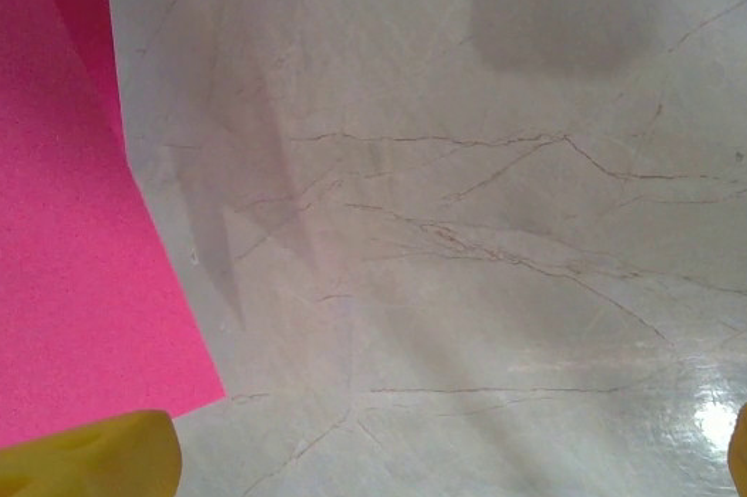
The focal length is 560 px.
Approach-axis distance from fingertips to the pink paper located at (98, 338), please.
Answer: Looks like 60 millimeters.
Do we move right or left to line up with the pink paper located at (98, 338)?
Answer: Left, judging by the image.
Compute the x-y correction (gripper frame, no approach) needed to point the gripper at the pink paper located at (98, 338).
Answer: Go 101 millimeters to the left and 27 millimeters down.
